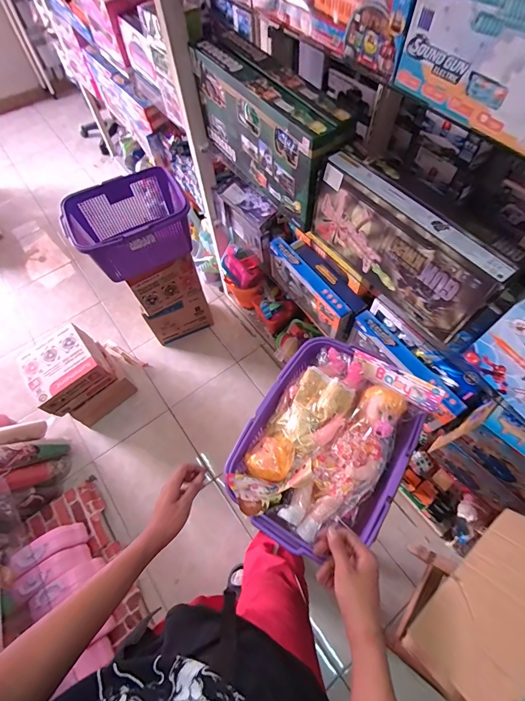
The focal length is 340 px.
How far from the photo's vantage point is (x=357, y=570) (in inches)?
19.29

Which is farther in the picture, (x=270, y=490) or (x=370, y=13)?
(x=270, y=490)

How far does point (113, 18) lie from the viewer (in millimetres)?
1141

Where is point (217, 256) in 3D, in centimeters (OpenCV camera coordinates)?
(-20.7, -43.2, 156.1)

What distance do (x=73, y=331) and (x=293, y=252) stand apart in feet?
3.281

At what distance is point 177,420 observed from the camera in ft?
5.090

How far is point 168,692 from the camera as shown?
347mm

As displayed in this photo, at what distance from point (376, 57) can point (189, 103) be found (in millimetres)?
711

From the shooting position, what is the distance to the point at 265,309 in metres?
1.520

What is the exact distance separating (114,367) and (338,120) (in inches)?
51.40

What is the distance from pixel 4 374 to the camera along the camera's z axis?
1662mm

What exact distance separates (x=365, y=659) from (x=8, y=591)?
1.162 meters

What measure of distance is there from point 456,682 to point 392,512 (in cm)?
103.7

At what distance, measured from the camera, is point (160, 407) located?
158.6 cm

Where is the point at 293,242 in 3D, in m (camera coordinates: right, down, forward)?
(0.103, -0.353, 1.101)

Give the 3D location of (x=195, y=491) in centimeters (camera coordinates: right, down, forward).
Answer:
(-12.1, 25.5, 61.5)

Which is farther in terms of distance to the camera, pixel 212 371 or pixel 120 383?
pixel 212 371

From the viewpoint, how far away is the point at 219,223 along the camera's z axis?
53.49 inches

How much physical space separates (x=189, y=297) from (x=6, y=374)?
3.327 ft

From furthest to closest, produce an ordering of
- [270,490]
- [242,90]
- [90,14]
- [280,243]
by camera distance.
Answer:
1. [90,14]
2. [280,243]
3. [242,90]
4. [270,490]

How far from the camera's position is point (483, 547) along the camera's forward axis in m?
0.521

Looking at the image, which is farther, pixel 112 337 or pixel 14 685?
pixel 112 337

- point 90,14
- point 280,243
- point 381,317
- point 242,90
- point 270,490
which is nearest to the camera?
point 270,490
